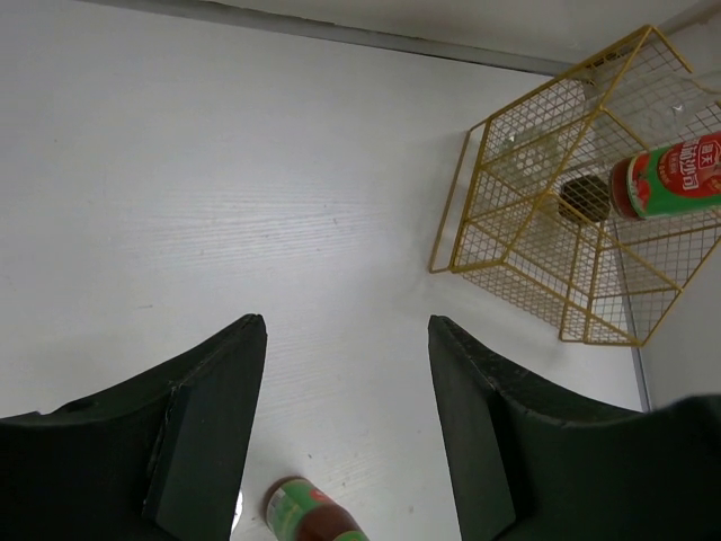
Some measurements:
Give me the depth of the spot at pixel (531,257). Use cm.
The spot at pixel (531,257) sits about 62.2 centimeters away.
Give me the depth of the spot at pixel (554,277). Use cm.
The spot at pixel (554,277) sits about 63.3 centimeters away.
Give me the depth of the spot at pixel (167,345). Use cm.
The spot at pixel (167,345) sits about 38.3 centimeters away.
Give me the depth of the spot at pixel (302,21). Use cm.
The spot at pixel (302,21) sits about 48.8 centimeters away.
Give me the depth of the spot at pixel (464,444). Use cm.
The spot at pixel (464,444) sits about 9.7 centimeters away.
